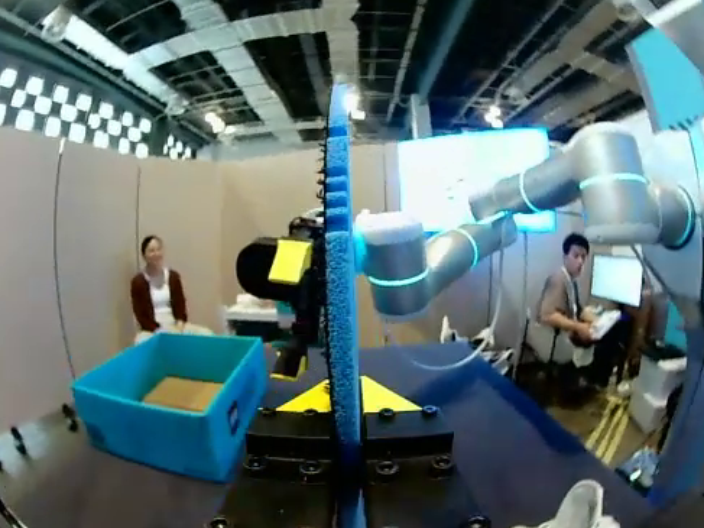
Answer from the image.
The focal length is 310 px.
Query: What's the as-the-crow-flies distance from the insole @ (340, 343) to the spot at (551, 369)?
Result: Roughly 2.38 m.
Query: Find the depth of the spot at (148, 227).
Result: Roughly 2.04 m.
Query: Can you tell me which is farther away, the insole @ (340, 343) or the spot at (203, 171)?
Result: The spot at (203, 171).
Query: At what distance from the camera does the spot at (551, 369) appear?
Result: Roughly 1.79 m.
Query: Q: distance between the spot at (148, 227) and the spot at (563, 291)?
Result: Roughly 3.09 m.
Query: what depth is the spot at (521, 161) at
Result: Roughly 1.59 m.
Query: Which sits closer to the camera, the spot at (563, 291) or the spot at (367, 324), in this frame?
Result: The spot at (563, 291).
Query: In this image, is the spot at (529, 345) over 3 m away from the camera?
Result: No.
